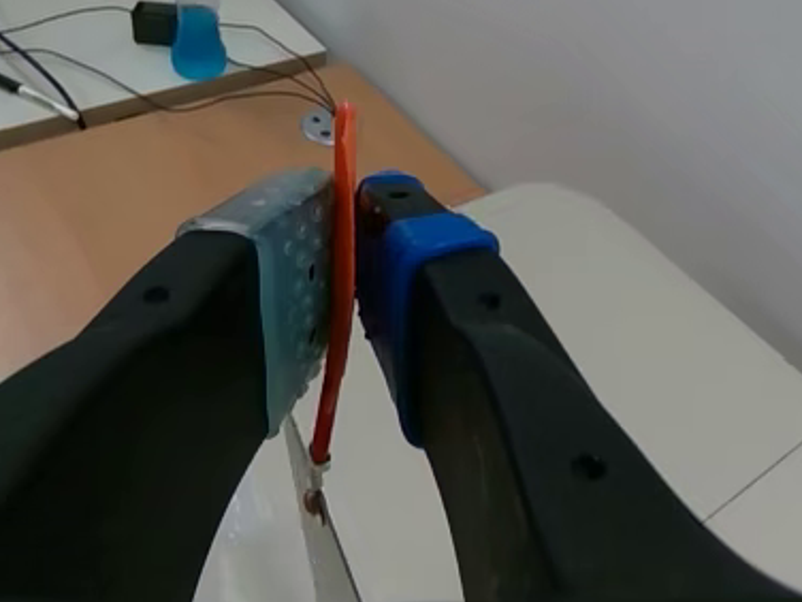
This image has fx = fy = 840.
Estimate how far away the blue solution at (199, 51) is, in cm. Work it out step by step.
Physical span ≈ 9.1 cm
Edge pixels: (199, 7), (199, 80)
Span in the image = 80 - 7 = 73 px
Depth = focal length * physical span / span in the image = 840 * 9.1 / 73 = 104.7 cm
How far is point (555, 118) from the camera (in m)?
0.856
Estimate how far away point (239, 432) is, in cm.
9.9
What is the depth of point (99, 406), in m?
0.071
